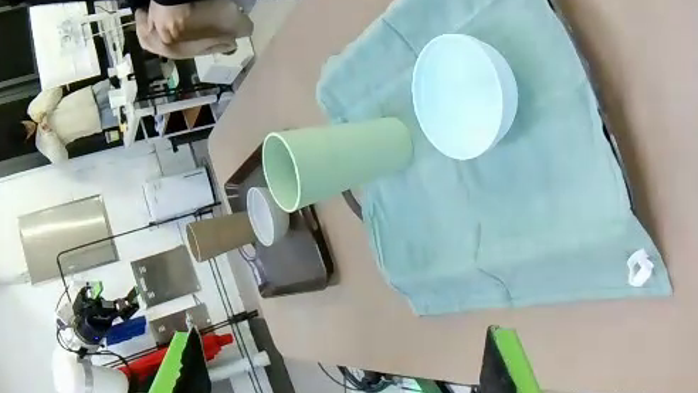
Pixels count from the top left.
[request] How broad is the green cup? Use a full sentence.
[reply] From the image, the width of the green cup is estimated at 2.9 inches.
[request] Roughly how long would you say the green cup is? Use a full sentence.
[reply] The longest measurement of the green cup is around 6.9 inches.
